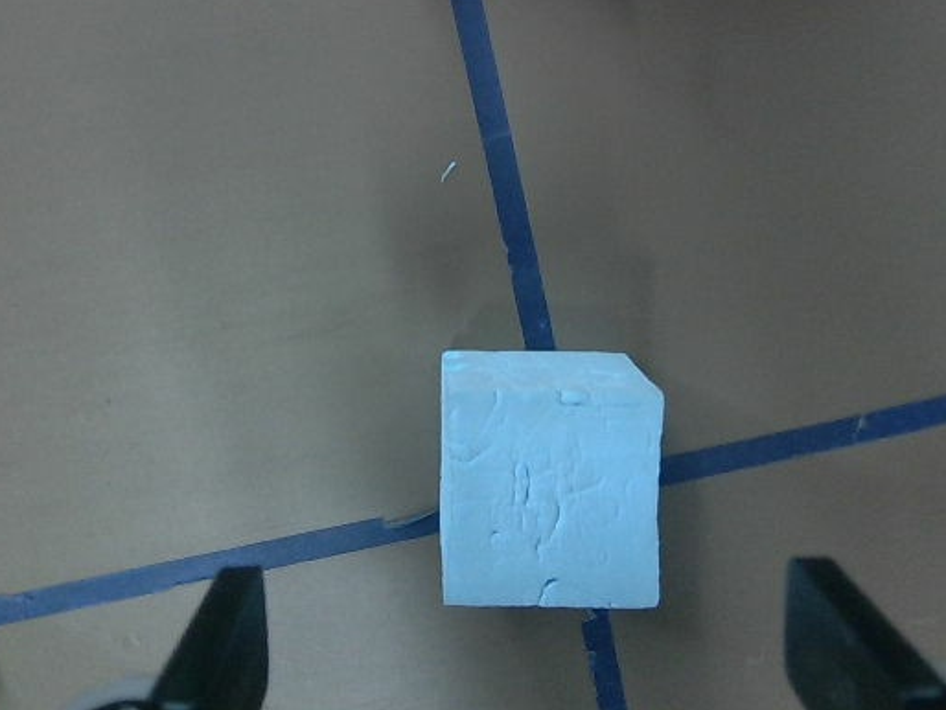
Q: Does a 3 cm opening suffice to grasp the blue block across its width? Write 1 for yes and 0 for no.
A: 0
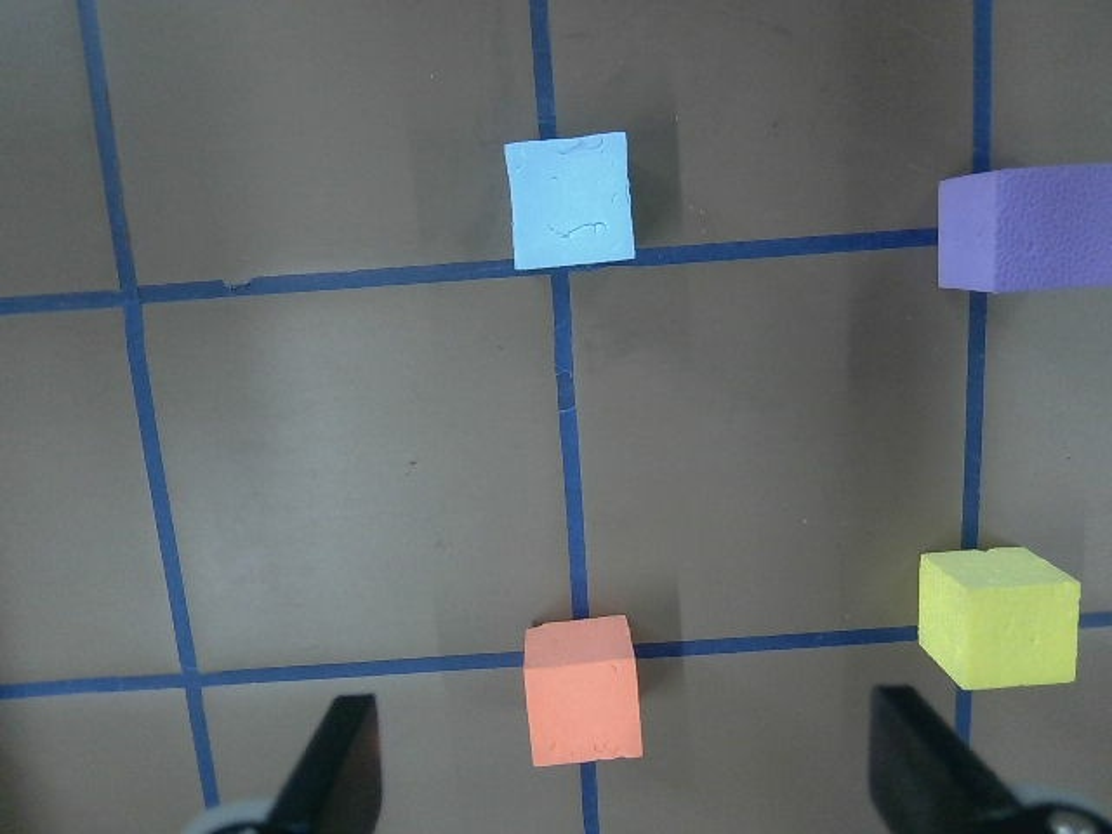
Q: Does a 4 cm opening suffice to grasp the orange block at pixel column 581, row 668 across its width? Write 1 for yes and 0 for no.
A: 0
